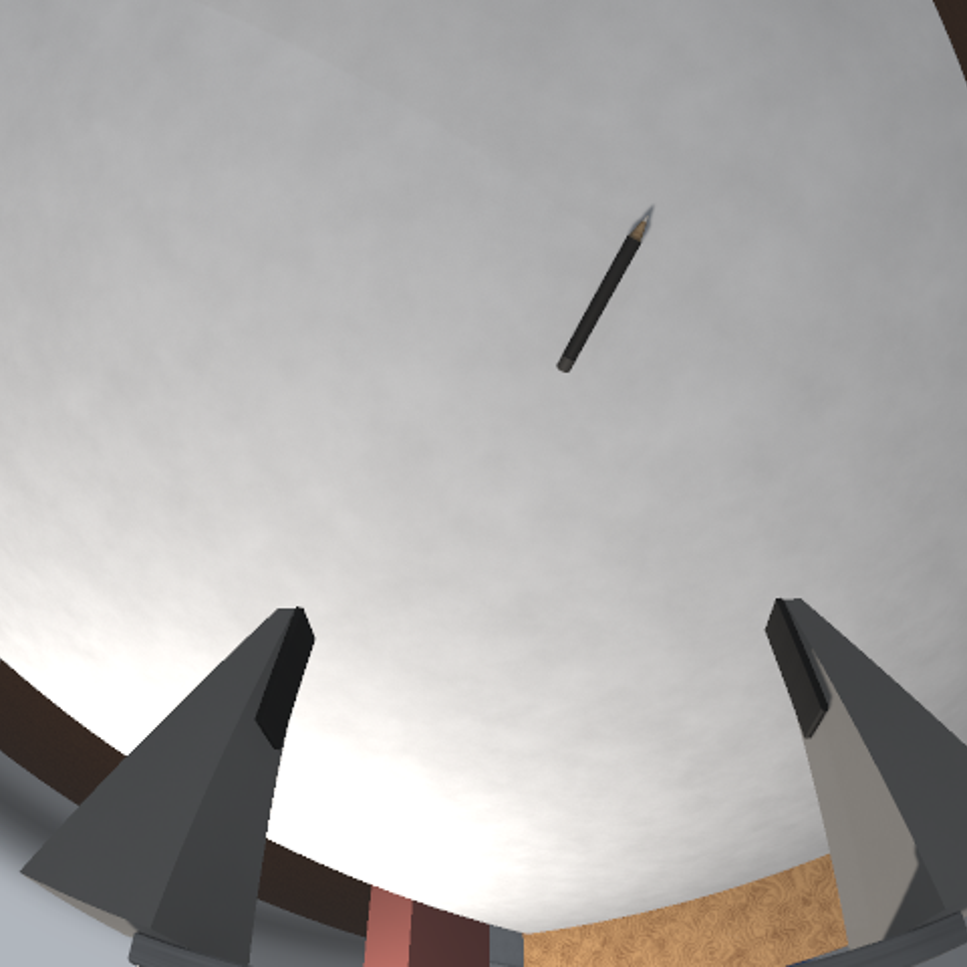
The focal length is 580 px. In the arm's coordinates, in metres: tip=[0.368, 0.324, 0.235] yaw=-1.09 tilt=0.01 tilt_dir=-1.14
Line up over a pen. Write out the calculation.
Pen: at (601, 297)
Spot straight below the gripper: (529, 319)
Offset right in the picture ≈ 0.036 m
Offset up in the picture ≈ 0.015 m
Picture right, in the arm's axes = (cos(yaw), sin(yaw)) = (cos(-1.09), sin(-1.09)) = (0.462, -0.887)
Picture up, in the arm's axes = (-sin(yaw), cos(yaw)) = (0.887, 0.462)
Move = offset right × picture right + offset up × picture up = 0.036 × (0.462, -0.887) + 0.015 × (0.887, 0.462) = (0.030, -0.025) m
Target = tip + move = (0.368, 0.324) + (0.030, -0.025) = (0.398, 0.299) m
Distance to move = √(0.030² + (-0.025)²) = 0.039 m
Already lined up (within 0.02 m)? 0.039 ≥ 0.02, so no
